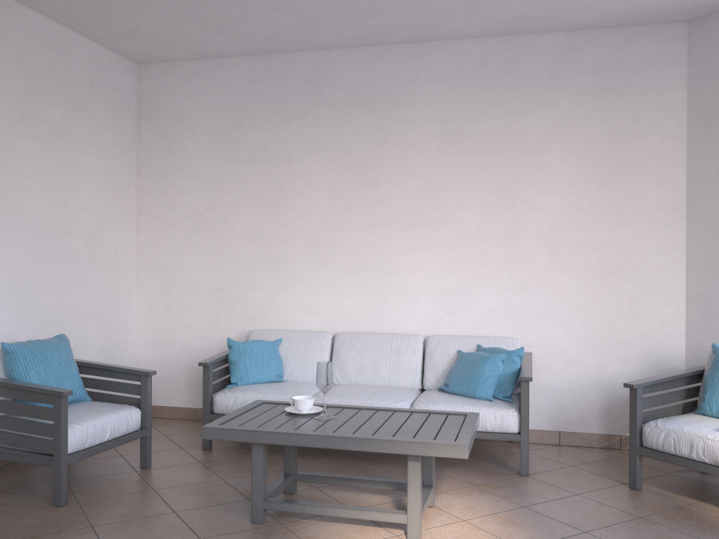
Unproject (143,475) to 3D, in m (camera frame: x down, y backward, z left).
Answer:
(1.22, -4.10, 1.28)

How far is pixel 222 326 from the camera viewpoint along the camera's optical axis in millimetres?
5527

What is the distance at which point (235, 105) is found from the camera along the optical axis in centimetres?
550

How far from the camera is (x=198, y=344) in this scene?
18.3ft

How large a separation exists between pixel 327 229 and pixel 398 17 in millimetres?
1608

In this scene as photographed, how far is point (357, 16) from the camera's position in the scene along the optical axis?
4.62 metres

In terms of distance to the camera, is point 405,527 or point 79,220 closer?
point 405,527

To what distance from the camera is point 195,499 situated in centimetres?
370

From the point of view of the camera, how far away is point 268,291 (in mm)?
5435

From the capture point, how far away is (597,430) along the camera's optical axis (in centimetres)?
487

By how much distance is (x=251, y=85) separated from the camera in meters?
5.46

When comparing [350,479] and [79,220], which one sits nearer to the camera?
[350,479]

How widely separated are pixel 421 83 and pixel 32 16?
2676 millimetres

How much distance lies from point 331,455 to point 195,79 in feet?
10.3

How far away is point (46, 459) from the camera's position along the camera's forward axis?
3.57 metres

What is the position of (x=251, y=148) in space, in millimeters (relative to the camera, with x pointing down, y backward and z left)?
(-952, -5466, 848)

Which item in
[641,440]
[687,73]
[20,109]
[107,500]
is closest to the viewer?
[107,500]

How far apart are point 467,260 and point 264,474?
7.74 ft

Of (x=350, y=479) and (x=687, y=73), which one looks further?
(x=687, y=73)

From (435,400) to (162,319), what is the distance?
247cm

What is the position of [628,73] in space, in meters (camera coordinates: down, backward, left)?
(-1.34, -4.81, -1.84)

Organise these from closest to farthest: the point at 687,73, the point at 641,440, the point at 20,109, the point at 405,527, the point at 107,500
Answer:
the point at 405,527 → the point at 107,500 → the point at 641,440 → the point at 20,109 → the point at 687,73

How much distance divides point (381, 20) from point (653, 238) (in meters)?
2.36
